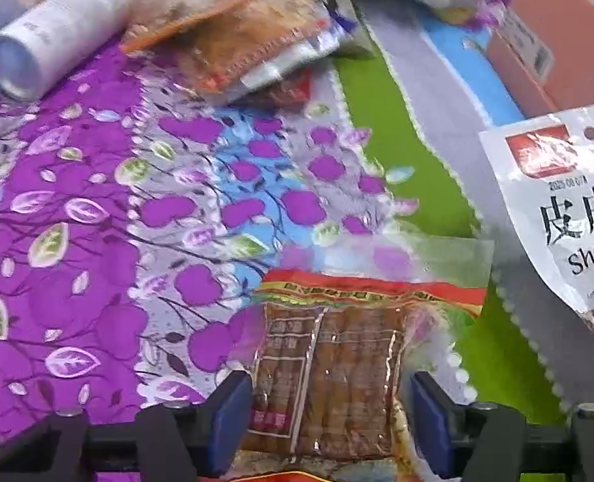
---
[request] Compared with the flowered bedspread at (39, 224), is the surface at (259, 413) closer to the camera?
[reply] Yes.
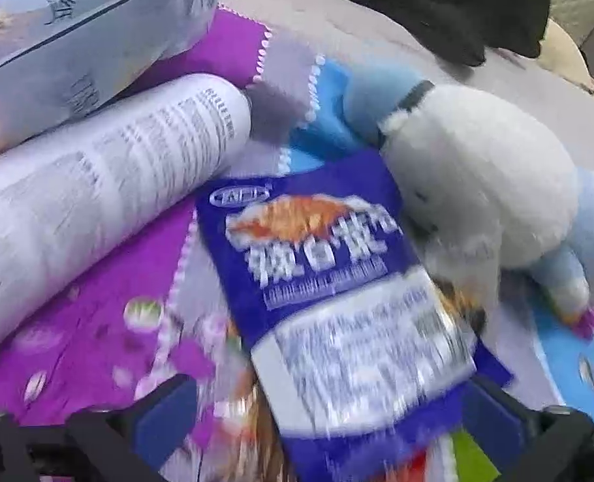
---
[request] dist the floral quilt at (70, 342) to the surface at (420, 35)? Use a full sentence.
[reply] A string stretched from the floral quilt at (70, 342) to the surface at (420, 35) would measure 0.496 metres.
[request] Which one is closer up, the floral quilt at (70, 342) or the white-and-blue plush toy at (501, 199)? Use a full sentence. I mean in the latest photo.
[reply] Of the floral quilt at (70, 342) and the white-and-blue plush toy at (501, 199), the shallower in depth is the floral quilt.
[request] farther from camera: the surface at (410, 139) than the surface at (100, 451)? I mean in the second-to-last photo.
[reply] Yes.
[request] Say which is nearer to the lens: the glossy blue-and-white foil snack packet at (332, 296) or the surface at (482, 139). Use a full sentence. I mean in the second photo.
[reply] Between the glossy blue-and-white foil snack packet at (332, 296) and the surface at (482, 139), the one closer to the camera is the glossy blue-and-white foil snack packet at (332, 296).
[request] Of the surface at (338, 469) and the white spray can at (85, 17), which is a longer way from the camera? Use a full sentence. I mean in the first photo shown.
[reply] From the camera's viewpoint, the farther of the surface at (338, 469) and the white spray can at (85, 17) is the white spray can at (85, 17).
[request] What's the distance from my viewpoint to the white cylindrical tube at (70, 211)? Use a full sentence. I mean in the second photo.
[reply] The distance from the camera to the white cylindrical tube at (70, 211) comes out to 0.160 metres.
